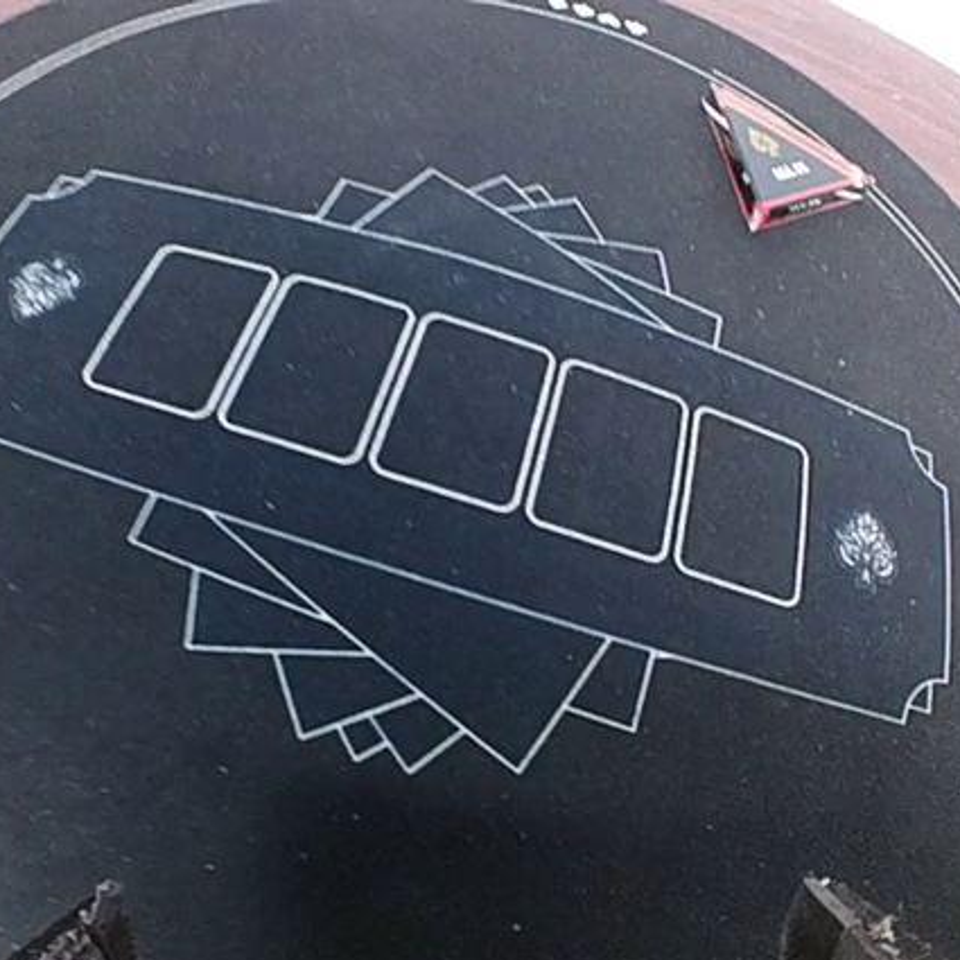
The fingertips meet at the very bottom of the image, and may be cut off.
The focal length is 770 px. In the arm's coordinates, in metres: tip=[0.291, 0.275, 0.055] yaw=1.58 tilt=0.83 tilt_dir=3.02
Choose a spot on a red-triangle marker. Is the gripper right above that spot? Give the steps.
Red-triangle marker: pixel (789, 179)
Where the gripper would land: (437, 920)
Offset right in the picture ≈ 0.117 m
Offset up in the picture ≈ 0.208 m
Picture right, in the arm's axes = (cos(yaw), sin(yaw)) = (cos(1.58), sin(1.58)) = (-0.009, 1.000)
Picture up, in the arm's axes = (-sin(yaw), cos(yaw)) = (-1.000, -0.009)
Move = offset right × picture right + offset up × picture up = 0.117 × (-0.009, 1.000) + 0.208 × (-1.000, -0.009) = (-0.209, 0.115) m
Target = tip + move = (0.291, 0.275) + (-0.209, 0.115) = (0.082, 0.390) m
Length of the move = √((-0.209)² + 0.115²) = 0.239 m
Lined up (within 0.02 m)? 0.239 ≥ 0.02, so no
